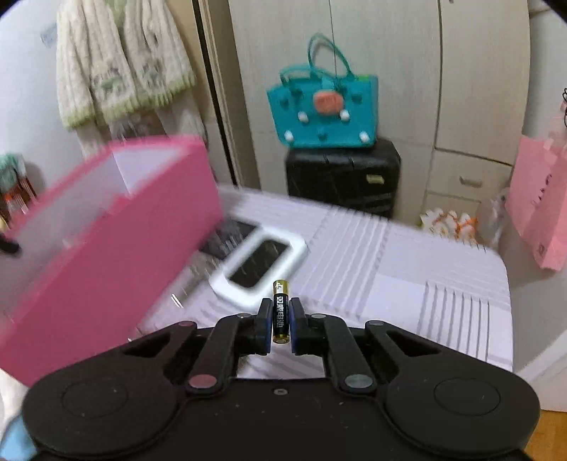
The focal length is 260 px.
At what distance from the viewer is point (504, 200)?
67.8cm

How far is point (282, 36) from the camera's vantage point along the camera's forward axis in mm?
684

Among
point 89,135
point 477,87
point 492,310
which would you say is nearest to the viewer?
point 492,310

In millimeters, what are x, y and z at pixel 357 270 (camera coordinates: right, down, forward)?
(76, 23, 251)

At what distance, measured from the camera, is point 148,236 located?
0.22 metres

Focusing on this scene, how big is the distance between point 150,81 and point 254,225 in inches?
36.54

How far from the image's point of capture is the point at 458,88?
0.59 meters

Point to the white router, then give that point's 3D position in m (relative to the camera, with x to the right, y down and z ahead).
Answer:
(258, 266), at (-0.020, 0.019, 0.254)

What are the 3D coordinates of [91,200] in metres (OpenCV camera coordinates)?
(-0.285, -0.071, 0.326)

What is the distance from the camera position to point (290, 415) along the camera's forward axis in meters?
0.05

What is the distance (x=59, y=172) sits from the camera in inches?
41.65

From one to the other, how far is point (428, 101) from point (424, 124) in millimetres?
87

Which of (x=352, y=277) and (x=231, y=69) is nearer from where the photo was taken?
(x=352, y=277)

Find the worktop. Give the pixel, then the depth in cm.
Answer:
[407, 270], 24.2 cm

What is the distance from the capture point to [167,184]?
0.23 m

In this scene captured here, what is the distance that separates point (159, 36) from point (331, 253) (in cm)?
109.5

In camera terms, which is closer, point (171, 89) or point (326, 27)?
point (326, 27)

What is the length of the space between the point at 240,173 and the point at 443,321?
1.22 metres

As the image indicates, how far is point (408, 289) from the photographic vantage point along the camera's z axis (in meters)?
0.23
